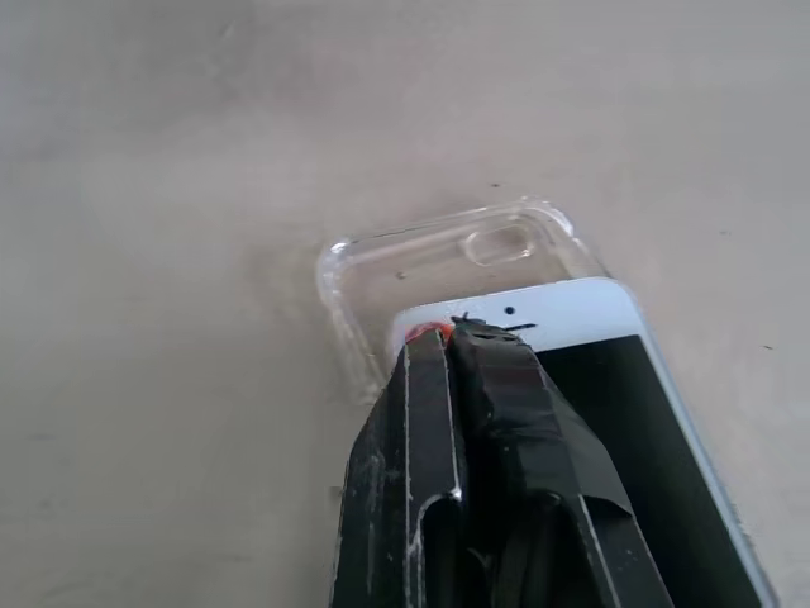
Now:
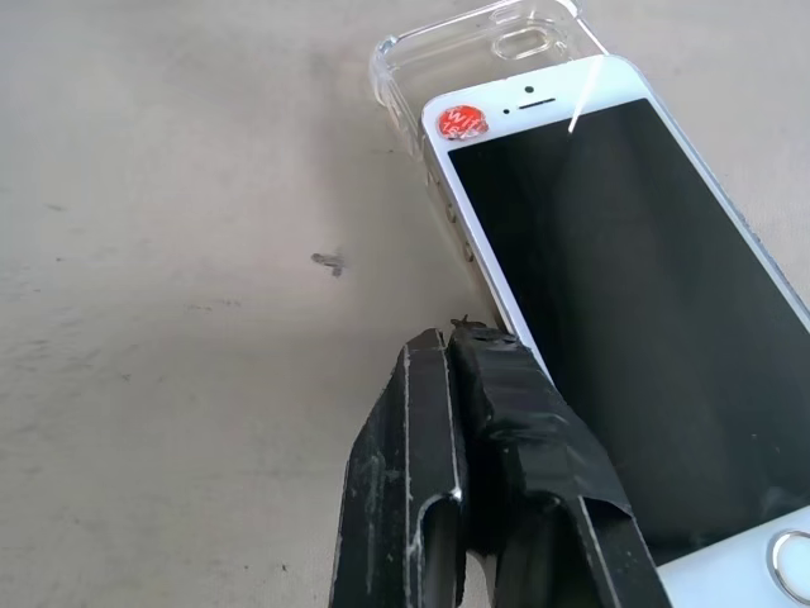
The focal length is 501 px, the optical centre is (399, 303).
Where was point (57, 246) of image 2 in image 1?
out of view
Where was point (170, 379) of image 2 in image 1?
out of view
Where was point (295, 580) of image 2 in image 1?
out of view
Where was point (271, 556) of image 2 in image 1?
out of view
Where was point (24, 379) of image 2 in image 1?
out of view
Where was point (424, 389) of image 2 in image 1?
on the gripper
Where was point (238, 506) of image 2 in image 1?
out of view
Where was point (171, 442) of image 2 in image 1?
out of view
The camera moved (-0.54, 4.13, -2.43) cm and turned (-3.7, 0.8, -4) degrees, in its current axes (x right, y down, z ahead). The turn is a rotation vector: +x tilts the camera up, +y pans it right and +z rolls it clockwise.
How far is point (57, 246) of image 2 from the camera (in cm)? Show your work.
In image 1: out of view, so can't triangulate
Depth: about 11.8 cm
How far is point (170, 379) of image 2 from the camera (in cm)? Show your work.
In image 1: out of view, so can't triangulate
Depth: about 10.5 cm
